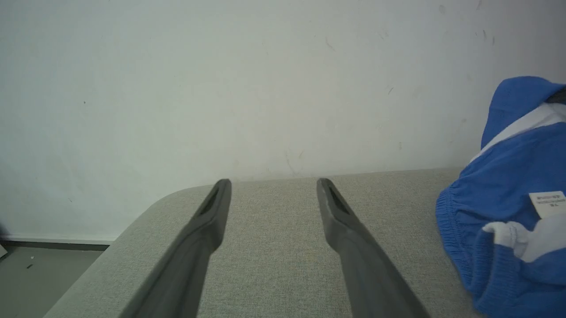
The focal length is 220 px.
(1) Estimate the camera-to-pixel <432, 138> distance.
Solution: around 0.48 meters
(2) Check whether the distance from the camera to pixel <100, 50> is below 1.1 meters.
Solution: yes
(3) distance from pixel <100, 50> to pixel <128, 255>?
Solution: around 0.49 meters
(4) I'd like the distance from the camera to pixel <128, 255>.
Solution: around 0.32 meters
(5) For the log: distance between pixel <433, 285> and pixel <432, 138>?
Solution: around 0.39 meters
